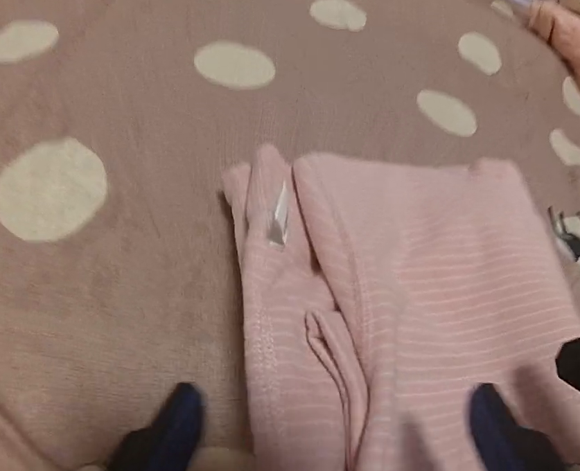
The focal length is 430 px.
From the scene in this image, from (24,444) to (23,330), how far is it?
48mm

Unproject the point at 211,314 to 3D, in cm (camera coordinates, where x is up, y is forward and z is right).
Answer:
(-3.4, 18.4, -3.5)

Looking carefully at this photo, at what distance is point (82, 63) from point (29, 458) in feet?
0.896

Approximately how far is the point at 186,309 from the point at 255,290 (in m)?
0.036

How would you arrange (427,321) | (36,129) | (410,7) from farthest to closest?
(410,7)
(36,129)
(427,321)

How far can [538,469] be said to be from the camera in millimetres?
65

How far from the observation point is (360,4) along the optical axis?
1.540ft

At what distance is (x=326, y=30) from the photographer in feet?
1.377

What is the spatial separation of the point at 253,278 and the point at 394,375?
68mm

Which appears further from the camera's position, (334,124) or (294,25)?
(294,25)

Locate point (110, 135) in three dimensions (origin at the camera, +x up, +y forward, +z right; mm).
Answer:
(63, 240, -110)

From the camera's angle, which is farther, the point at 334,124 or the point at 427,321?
the point at 334,124

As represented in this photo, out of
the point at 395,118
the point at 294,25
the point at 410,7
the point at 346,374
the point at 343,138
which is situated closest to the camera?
the point at 346,374

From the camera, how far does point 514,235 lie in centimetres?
20.9

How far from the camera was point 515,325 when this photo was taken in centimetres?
18.0

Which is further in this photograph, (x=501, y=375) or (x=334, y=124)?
(x=334, y=124)

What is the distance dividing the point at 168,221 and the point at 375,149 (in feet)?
0.543

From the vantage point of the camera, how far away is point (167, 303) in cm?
18.1

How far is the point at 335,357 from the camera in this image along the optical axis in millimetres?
155

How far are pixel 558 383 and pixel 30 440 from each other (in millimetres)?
230

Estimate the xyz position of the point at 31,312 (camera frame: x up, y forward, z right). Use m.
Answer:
(-0.030, 0.157, -0.113)

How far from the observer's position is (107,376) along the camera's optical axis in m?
0.152

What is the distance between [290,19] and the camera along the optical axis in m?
0.416
